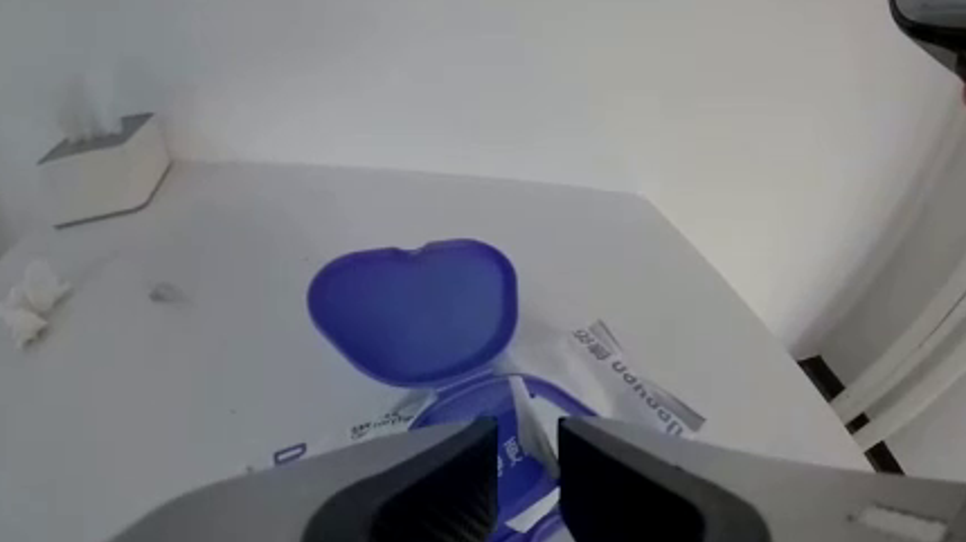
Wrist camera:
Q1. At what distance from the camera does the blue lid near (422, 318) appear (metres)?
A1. approx. 0.157 metres

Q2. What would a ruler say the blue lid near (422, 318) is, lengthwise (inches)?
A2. approx. 3.9 inches

